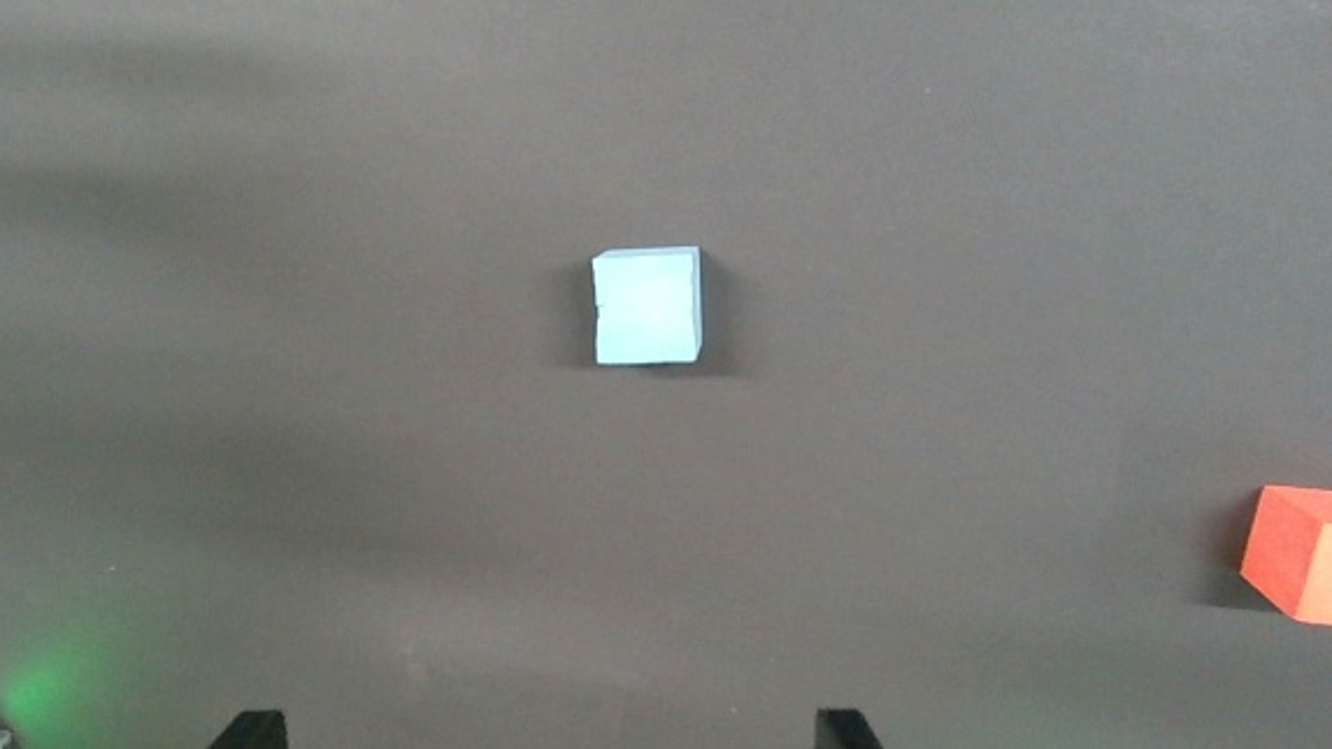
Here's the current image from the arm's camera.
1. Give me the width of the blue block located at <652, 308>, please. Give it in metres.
0.065 metres
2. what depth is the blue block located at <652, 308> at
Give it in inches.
20.6 inches
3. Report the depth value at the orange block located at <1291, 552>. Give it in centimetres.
52.4 centimetres
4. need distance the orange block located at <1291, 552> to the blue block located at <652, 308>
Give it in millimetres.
403 millimetres
